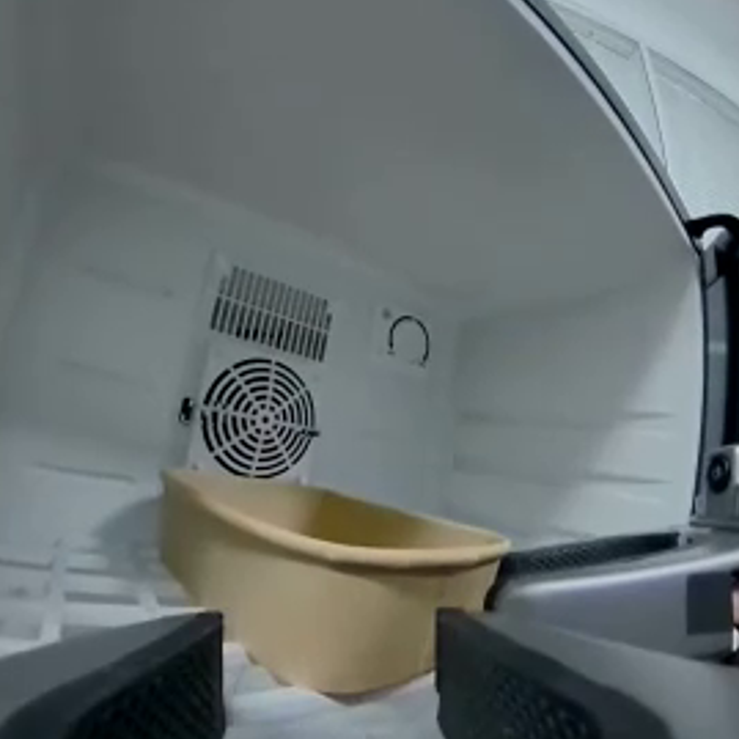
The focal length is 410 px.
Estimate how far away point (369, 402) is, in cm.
33.0
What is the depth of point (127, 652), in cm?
6.5
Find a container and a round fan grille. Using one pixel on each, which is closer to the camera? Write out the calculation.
Container: pixel (331, 583), depth ≈ 11.0 cm
Round fan grille: pixel (256, 413), depth ≈ 26.8 cm
Depths: 11.0 < 26.8
Closer: container
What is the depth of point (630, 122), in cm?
14.7
